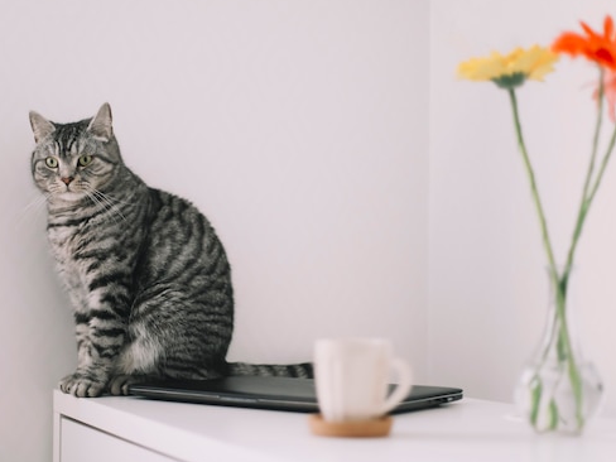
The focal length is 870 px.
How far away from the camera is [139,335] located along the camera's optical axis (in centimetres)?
154

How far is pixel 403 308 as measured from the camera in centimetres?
211

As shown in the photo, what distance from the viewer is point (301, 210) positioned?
1.97 m

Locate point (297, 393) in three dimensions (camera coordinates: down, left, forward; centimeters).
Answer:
(25, 2, 133)

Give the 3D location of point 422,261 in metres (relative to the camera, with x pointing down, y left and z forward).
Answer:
(0.08, -0.28, 2.15)

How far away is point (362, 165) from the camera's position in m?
2.07

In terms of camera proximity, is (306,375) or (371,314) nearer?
(306,375)

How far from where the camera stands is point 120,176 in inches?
62.4

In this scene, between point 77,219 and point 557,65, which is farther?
point 557,65

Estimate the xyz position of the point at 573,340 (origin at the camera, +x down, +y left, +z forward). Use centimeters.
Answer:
(12, -30, 100)

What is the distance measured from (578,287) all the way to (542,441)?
766mm

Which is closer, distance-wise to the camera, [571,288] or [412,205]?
[571,288]

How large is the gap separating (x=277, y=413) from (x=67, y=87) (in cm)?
80

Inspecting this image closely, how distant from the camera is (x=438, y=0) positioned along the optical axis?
85.5 inches

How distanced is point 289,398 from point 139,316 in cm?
39

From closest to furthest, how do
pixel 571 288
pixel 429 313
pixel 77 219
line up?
1. pixel 571 288
2. pixel 77 219
3. pixel 429 313

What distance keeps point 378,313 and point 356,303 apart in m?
0.07

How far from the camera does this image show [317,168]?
200cm

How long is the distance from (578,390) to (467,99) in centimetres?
117

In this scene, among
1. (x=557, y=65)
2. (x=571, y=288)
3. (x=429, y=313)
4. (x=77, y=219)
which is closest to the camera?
(x=571, y=288)

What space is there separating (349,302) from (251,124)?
18.5 inches

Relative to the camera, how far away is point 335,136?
2035mm

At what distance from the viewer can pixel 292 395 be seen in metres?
1.30
